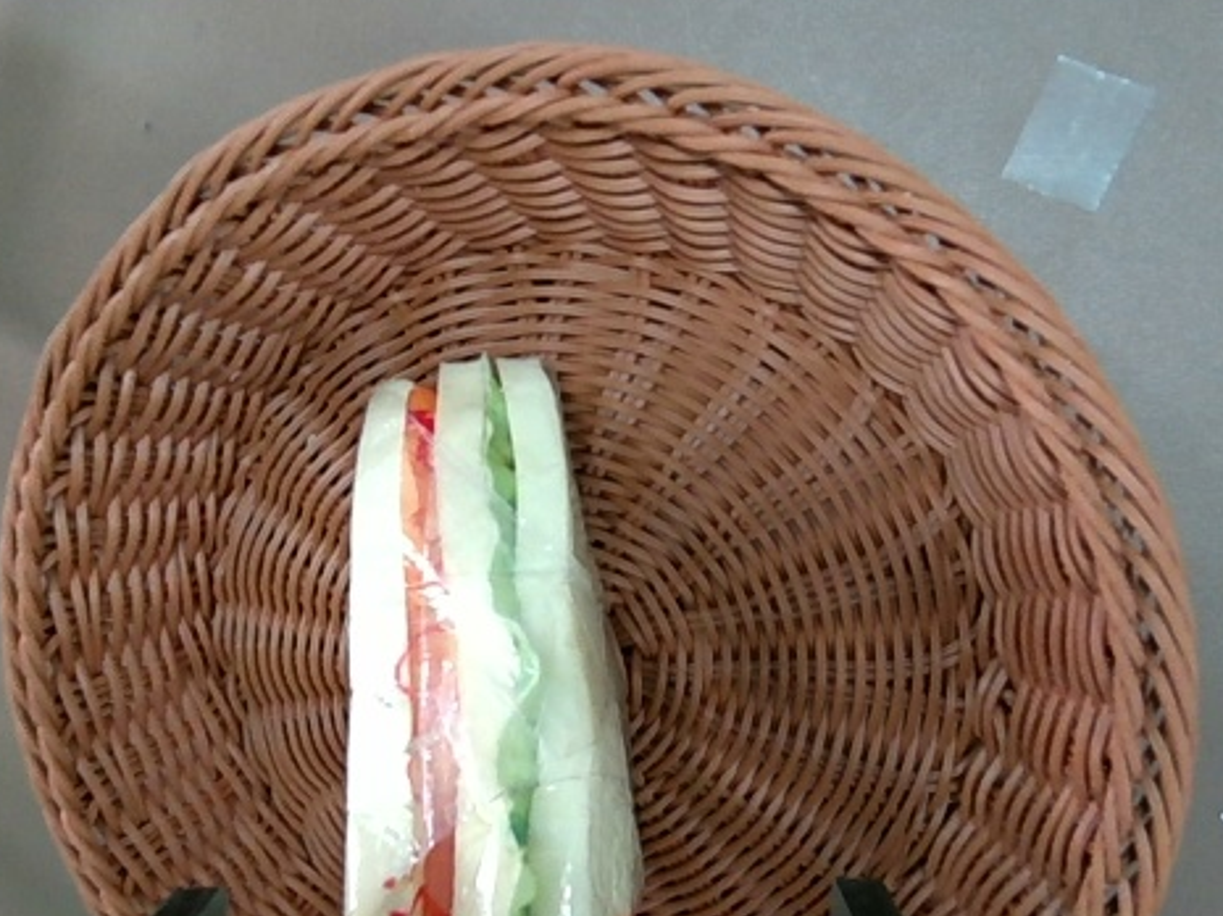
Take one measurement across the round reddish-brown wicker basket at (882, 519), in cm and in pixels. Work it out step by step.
Actual size ≈ 28.7 cm
Edge pixels: (3, 586), (1184, 594)
Apparent size = √((1184 − 3)² + (594 − 586)²) = 1181 px
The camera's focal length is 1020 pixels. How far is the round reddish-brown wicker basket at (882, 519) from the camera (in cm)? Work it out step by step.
Depth = focal length × actual size / apparent size = 1020 × 28.7 / 1181 = 24.8 cm
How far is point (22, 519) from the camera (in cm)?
26.3
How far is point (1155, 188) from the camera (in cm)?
24.3
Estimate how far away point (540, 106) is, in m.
0.212
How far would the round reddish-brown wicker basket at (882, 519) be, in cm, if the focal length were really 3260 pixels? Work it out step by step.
Depth = focal length × actual size / apparent size = 3260 × 28.7 / 1181 = 79.2 cm
